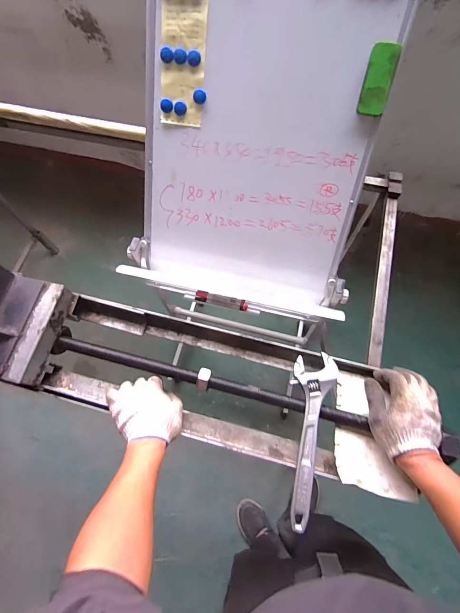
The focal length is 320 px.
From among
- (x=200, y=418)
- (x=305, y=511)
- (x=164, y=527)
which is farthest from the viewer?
(x=164, y=527)

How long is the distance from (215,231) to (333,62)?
40.7 cm

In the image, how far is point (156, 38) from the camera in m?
0.647

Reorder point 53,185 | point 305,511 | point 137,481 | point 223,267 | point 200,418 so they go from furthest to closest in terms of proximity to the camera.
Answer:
1. point 53,185
2. point 223,267
3. point 200,418
4. point 305,511
5. point 137,481

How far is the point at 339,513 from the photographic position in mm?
1209

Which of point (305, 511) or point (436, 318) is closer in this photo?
point (305, 511)

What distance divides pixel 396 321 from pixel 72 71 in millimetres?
1938

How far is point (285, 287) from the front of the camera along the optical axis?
818 mm

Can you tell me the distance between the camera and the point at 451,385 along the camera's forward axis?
4.977ft

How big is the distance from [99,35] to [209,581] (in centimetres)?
215.5

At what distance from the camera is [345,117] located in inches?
25.07

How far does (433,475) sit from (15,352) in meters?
0.715

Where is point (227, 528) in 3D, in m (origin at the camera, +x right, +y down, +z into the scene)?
(-0.011, 0.914, 1.317)

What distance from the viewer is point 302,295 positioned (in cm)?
80.9

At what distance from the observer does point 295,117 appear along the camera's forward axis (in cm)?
66.3

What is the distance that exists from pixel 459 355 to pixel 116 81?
6.418ft

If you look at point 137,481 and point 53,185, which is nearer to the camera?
point 137,481

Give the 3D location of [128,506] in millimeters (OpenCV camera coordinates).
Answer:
(-130, 256, 410)

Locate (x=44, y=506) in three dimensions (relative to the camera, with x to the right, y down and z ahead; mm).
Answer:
(-766, 829, 1325)

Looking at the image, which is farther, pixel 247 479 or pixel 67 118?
pixel 247 479

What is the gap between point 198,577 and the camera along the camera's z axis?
1256mm

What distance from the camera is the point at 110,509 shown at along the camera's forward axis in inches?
15.79

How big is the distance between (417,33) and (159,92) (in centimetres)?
89.2
